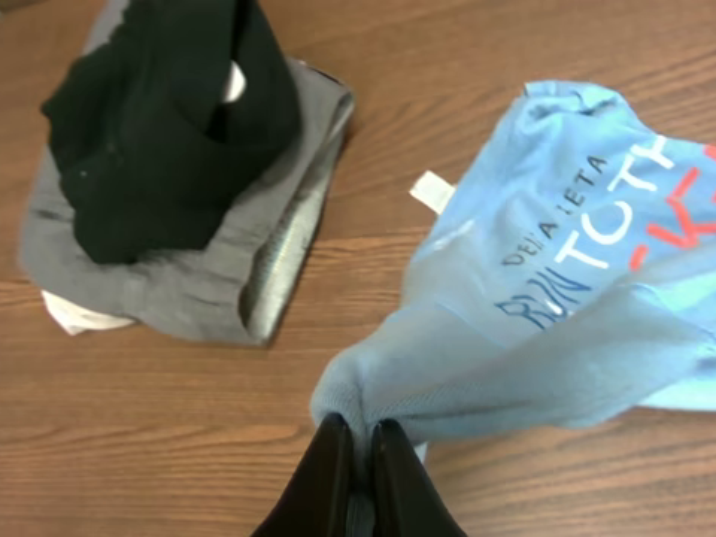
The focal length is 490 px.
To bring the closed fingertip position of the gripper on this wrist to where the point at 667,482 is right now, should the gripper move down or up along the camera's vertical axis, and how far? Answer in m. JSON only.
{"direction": "down", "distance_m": 0.114}

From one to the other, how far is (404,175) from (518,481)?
10.40 inches

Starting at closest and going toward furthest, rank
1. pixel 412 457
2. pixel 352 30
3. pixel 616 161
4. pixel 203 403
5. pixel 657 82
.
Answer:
pixel 412 457 < pixel 616 161 < pixel 657 82 < pixel 203 403 < pixel 352 30

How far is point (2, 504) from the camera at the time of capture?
494mm

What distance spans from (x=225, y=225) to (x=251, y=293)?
6.2 cm

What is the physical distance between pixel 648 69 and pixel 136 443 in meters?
0.56

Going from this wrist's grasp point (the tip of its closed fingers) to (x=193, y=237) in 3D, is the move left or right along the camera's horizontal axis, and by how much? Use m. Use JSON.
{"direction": "left", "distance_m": 0.126}

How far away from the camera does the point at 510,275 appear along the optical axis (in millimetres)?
346

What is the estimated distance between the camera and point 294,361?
0.43m

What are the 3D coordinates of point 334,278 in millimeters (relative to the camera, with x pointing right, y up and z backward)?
(-20, -9, -432)

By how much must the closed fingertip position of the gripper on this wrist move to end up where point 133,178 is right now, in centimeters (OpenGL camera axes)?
(-15.9, 9.8, -24.9)

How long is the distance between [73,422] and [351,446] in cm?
50.9

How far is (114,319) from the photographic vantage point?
0.47 metres

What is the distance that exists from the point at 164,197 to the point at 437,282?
0.678ft

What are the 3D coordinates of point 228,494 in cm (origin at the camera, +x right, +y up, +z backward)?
(-11.3, -19.7, -42.3)

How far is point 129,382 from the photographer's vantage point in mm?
476

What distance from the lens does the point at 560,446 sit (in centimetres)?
35.3

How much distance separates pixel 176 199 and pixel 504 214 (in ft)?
0.80

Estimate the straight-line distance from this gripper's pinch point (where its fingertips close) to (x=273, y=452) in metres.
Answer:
0.35

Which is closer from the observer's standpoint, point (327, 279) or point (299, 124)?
point (299, 124)

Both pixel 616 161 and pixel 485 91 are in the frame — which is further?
pixel 485 91

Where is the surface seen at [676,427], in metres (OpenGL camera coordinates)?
(0.223, -0.111, -0.333)

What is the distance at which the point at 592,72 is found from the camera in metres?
0.40

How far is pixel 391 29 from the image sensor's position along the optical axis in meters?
0.47

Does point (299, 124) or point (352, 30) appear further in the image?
point (352, 30)

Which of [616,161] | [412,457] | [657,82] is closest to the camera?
[412,457]

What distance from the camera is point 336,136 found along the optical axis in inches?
17.15
